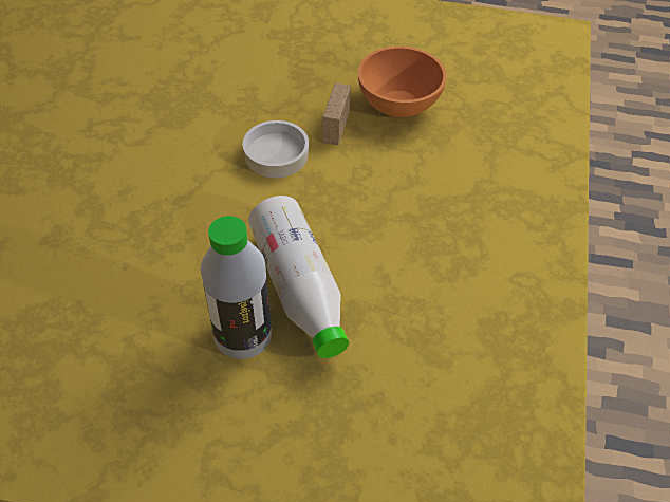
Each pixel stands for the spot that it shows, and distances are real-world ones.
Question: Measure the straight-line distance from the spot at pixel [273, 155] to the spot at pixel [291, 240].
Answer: 6.8 in.

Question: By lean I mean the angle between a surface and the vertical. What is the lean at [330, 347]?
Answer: 1°.

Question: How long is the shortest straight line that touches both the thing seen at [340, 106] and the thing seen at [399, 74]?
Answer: 0.4 in.

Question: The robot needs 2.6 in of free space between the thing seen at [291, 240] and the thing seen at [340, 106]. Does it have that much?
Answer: Yes.

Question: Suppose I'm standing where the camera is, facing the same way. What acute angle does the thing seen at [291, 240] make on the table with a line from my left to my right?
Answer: 69°.

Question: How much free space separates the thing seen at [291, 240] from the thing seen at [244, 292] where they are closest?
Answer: 0.5 in.

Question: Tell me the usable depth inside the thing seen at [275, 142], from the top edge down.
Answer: 0.6 in.

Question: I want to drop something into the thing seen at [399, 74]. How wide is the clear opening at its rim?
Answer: 3.7 in.

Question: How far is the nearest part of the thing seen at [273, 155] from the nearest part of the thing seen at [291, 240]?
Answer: 2.8 in.

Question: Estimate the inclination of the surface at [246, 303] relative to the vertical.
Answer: 0°.

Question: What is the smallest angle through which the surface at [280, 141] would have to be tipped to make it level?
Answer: 0°.

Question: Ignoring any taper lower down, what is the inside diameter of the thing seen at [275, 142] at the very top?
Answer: 2.6 in.

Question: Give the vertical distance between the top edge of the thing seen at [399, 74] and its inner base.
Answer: 1.7 in.

